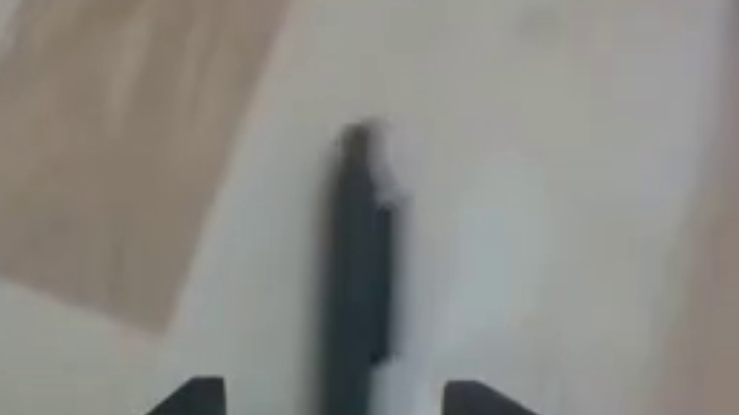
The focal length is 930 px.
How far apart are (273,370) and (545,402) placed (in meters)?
0.051

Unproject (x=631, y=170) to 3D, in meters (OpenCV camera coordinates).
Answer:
(0.051, -0.007, 0.193)

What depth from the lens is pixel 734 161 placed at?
0.200m

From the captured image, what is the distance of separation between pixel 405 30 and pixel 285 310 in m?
0.063

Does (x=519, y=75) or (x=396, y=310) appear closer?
(x=396, y=310)

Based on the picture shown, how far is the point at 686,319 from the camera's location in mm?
187

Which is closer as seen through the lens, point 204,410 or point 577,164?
point 204,410

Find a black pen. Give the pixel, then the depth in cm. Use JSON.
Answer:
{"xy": [350, 353], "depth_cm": 16.6}

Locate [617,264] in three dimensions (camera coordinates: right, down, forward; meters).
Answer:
(0.047, 0.011, 0.186)

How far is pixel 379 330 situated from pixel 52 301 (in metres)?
0.058

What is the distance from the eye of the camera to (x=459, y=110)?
0.187 metres

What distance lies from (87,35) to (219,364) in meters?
0.066

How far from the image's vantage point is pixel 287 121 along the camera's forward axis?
0.176 m

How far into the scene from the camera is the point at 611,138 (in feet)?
0.637

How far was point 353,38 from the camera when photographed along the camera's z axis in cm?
18.5

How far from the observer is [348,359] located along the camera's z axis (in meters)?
0.166

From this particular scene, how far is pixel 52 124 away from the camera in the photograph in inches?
6.44
